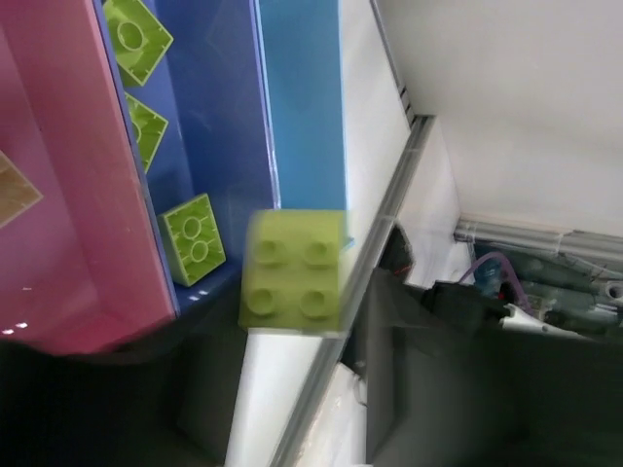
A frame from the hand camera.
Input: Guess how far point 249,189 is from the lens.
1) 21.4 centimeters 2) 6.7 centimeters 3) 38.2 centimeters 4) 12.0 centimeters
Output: 1
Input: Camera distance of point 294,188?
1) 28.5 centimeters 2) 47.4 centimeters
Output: 1
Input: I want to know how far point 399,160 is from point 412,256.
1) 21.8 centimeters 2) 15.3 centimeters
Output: 2
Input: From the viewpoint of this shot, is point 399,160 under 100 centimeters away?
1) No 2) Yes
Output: 2
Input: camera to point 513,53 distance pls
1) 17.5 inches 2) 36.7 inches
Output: 1
